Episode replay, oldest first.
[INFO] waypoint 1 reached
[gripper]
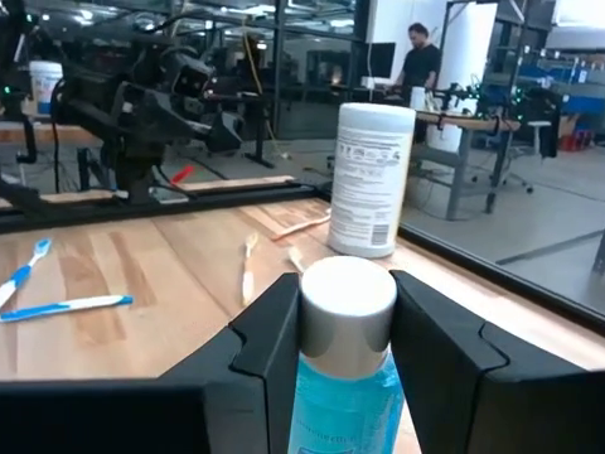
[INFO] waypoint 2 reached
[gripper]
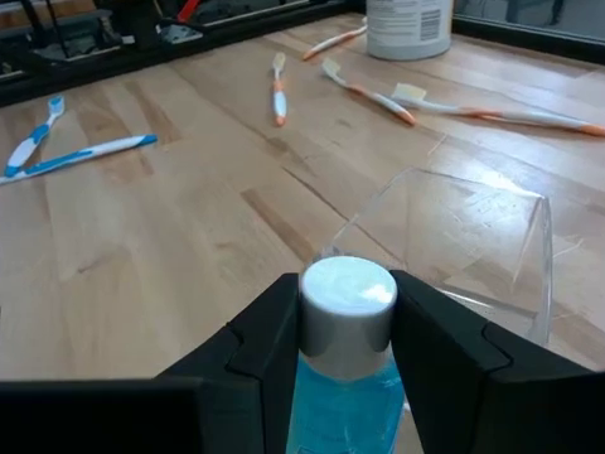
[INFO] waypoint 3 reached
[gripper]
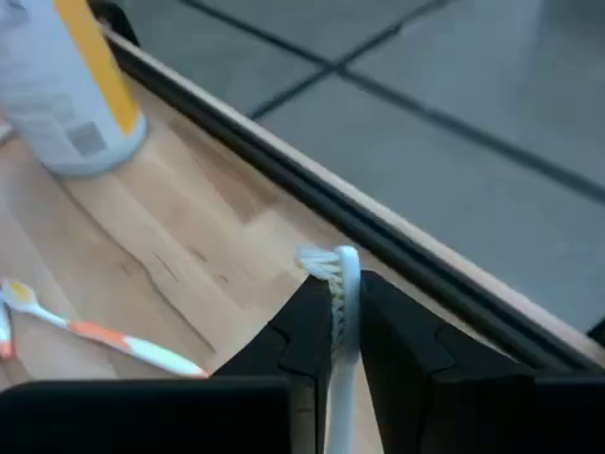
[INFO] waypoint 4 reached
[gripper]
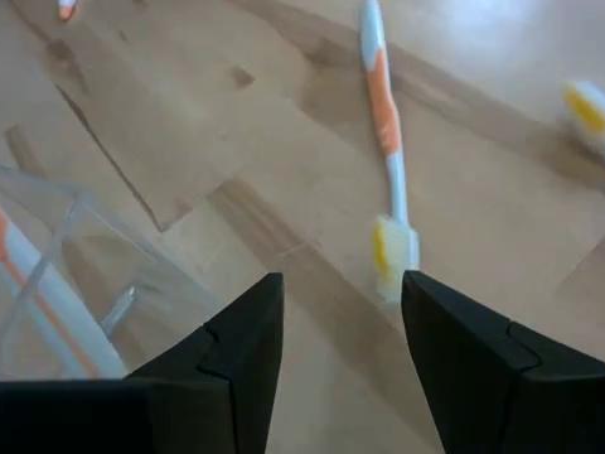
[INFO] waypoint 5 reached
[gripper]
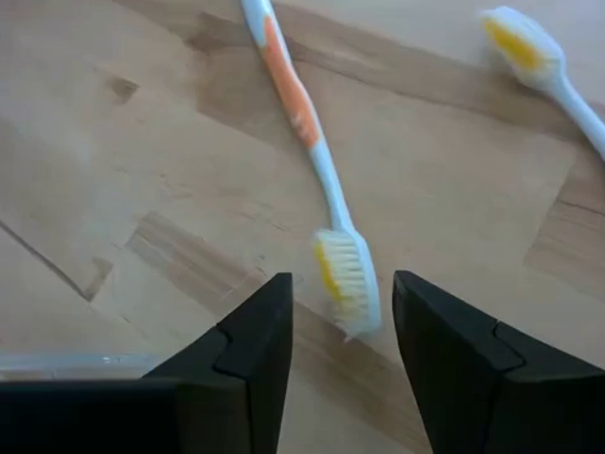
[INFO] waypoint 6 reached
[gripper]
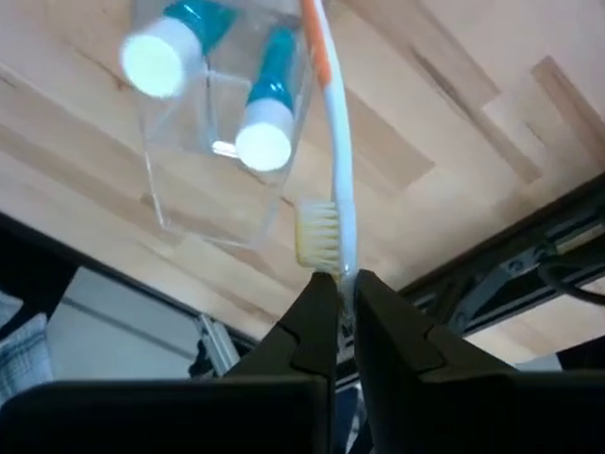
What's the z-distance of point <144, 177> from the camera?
0.31 m.

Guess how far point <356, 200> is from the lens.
0.30 m.

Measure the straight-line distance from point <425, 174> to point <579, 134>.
0.10 m.

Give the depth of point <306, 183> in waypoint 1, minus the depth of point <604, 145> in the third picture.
-0.61 m.

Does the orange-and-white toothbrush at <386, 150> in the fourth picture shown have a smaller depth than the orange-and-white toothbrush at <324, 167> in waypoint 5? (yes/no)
No.

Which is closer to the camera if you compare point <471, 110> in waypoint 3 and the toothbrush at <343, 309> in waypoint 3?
The toothbrush at <343, 309> in waypoint 3.

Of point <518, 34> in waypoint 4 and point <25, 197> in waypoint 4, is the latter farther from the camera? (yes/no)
Yes.

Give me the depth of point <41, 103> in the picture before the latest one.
0.21 m.

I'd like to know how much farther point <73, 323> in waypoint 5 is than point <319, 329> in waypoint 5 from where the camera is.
0.03 m.

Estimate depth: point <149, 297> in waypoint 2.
0.24 m.

